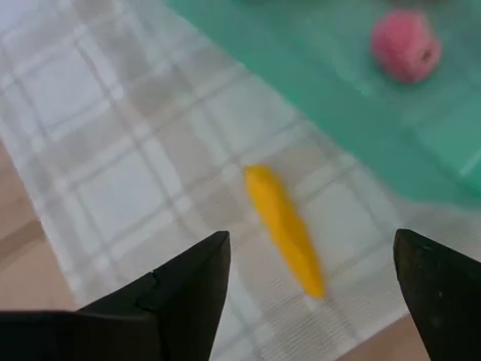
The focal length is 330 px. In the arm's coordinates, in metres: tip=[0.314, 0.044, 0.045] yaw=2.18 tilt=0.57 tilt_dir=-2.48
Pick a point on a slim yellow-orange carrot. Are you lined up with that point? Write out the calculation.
Slim yellow-orange carrot: at (286, 231)
Going straight down, the gripper lands at: (299, 250)
Error right in the image ≈ -0.006 m
Error up in the image ≈ 0.008 m
Image right, in the arm's axes = (cos(yaw), sin(yaw)) = (cos(2.18), sin(2.18)) = (-0.572, 0.820)
Image up, in the arm's axes = (-sin(yaw), cos(yaw)) = (-0.820, -0.572)
Move = error right × image right + error up × image up = -0.006 × (-0.572, 0.820) + 0.008 × (-0.820, -0.572) = (-0.003, -0.009) m
New position = tip + move = (0.314, 0.044) + (-0.003, -0.009) = (0.311, 0.035) m
Length of the move = √((-0.003)² + (-0.009)²) = 0.009 m
Lined up (within 0.02 m)? 0.009 < 0.02, so yes
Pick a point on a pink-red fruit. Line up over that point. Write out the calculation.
Pink-red fruit: at (405, 46)
Going straight down, the gripper lands at: (299, 250)
Error right in the image ≈ 0.047 m
Error up in the image ≈ 0.088 m
Image right, in the arm's axes = (cos(yaw), sin(yaw)) = (cos(2.18), sin(2.18)) = (-0.572, 0.820)
Image up, in the arm's axes = (-sin(yaw), cos(yaw)) = (-0.820, -0.572)
Move = error right × image right + error up × image up = 0.047 × (-0.572, 0.820) + 0.088 × (-0.820, -0.572) = (-0.099, -0.012) m
New position = tip + move = (0.314, 0.044) + (-0.099, -0.012) = (0.215, 0.032) m
Length of the move = √((-0.099)² + (-0.012)²) = 0.100 m
Already lined up (within 0.02 m)? 0.100 ≥ 0.02, so no
